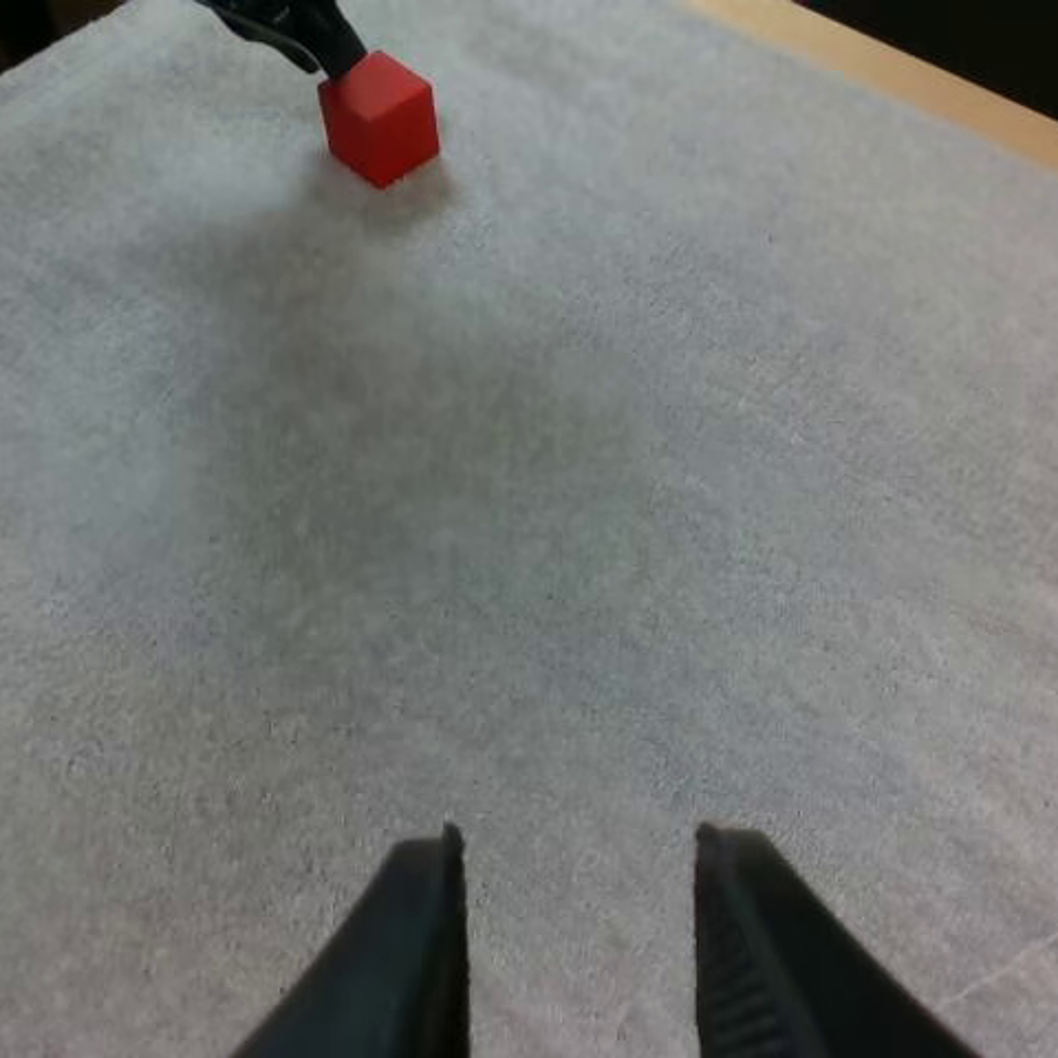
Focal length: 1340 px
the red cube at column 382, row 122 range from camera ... 628mm.
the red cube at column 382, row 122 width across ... 58mm.
